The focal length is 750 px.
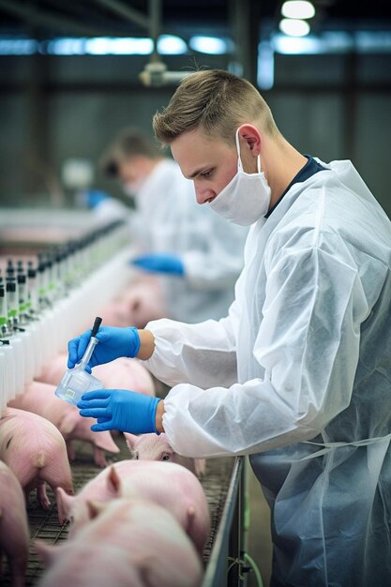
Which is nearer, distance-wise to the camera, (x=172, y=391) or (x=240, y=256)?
(x=172, y=391)

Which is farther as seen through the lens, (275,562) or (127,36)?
(127,36)

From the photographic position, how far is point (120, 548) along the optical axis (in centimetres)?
116

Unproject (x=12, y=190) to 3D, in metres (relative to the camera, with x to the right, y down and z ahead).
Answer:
(-2.07, -1.16, 8.50)

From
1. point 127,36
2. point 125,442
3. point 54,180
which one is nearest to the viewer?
point 125,442

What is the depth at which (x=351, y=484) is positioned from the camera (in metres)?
1.79

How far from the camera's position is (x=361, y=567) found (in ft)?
5.93

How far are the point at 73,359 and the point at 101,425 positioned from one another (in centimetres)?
26

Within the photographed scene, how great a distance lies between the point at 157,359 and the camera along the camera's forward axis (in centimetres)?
206

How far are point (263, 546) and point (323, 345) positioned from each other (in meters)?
1.94

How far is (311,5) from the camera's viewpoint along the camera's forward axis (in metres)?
3.80

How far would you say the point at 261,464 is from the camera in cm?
192

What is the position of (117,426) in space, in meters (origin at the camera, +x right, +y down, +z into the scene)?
(-0.18, 0.30, 1.71)

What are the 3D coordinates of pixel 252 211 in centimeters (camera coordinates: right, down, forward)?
(14, -20, 188)

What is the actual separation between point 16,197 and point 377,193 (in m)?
4.40

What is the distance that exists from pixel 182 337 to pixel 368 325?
54cm

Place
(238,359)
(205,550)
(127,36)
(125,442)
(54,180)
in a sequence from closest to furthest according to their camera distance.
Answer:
(205,550) → (238,359) → (125,442) → (127,36) → (54,180)

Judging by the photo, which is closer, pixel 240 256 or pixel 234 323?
pixel 234 323

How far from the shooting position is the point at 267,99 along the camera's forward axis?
9258 mm

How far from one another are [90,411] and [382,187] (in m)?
8.19

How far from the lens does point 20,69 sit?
9703mm

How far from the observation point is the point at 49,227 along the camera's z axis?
17.6 ft

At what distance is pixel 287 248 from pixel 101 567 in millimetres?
806
